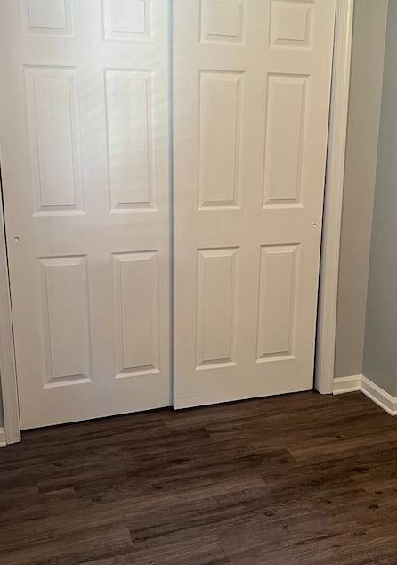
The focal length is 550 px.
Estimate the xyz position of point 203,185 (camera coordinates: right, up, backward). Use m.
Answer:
(0.02, 0.44, -2.49)

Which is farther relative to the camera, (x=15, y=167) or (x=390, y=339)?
(x=390, y=339)

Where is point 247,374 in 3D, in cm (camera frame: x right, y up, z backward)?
(25, -47, -280)

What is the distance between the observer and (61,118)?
2257 millimetres

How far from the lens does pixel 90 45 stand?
7.28 feet

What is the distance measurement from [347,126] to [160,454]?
5.66 ft

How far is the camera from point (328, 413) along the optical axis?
2.71 metres

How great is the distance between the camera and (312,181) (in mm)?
2640

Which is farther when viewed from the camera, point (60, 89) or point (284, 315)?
point (284, 315)

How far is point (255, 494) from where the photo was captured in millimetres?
2111

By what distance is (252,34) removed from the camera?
7.83 ft

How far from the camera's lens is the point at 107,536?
6.20 ft

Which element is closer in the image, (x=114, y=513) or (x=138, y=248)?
(x=114, y=513)

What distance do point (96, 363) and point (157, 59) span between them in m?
1.39

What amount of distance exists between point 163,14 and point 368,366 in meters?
1.97

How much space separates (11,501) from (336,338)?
5.57 ft

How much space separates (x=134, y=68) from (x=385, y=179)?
128 centimetres

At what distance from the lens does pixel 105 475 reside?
2.22 metres

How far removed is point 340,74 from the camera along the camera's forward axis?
98.8 inches

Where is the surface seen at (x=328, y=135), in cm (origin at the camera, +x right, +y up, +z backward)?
(62, 70, -260)

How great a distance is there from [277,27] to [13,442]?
2181 millimetres
